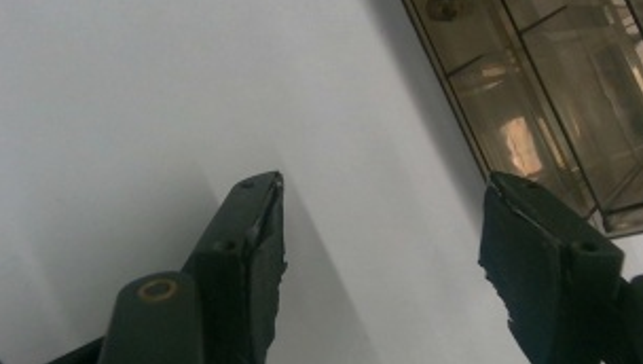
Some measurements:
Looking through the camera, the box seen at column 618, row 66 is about 14.9 centimetres away.
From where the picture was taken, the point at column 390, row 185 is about 15.8 centimetres away.
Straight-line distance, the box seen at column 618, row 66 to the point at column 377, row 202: 9.3 centimetres.
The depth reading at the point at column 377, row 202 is 15.3 centimetres.
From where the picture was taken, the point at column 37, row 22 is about 10.7 centimetres away.
